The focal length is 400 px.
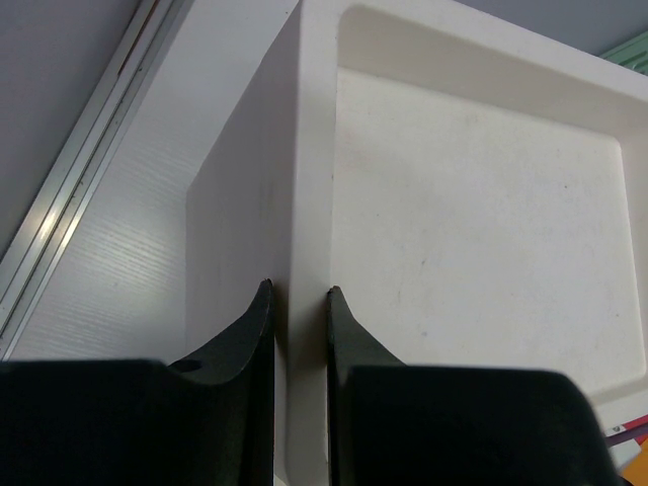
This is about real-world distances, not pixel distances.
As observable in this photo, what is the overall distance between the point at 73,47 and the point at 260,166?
0.247 m

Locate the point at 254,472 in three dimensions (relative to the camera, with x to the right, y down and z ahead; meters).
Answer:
(-0.013, 0.044, 0.077)

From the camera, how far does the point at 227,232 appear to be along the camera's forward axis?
0.694 feet

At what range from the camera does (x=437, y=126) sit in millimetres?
195

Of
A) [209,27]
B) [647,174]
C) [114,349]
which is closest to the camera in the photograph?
[647,174]

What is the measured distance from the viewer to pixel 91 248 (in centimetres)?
33.5

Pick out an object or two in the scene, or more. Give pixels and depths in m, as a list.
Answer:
- drawer box (456, 203): 0.194 m

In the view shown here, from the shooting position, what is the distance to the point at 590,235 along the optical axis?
240mm

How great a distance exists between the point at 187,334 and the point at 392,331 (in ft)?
0.737

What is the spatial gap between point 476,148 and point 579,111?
0.076 metres

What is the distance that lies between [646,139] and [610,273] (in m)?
0.094

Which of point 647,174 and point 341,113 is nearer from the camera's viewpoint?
point 341,113

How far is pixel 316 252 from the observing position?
0.130m

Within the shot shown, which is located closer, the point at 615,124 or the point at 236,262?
the point at 236,262

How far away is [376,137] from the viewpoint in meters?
0.179

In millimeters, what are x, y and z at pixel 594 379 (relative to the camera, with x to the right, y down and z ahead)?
(159, 78, 228)

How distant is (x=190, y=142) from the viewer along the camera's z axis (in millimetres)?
380

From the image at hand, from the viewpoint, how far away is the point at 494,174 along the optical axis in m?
0.208
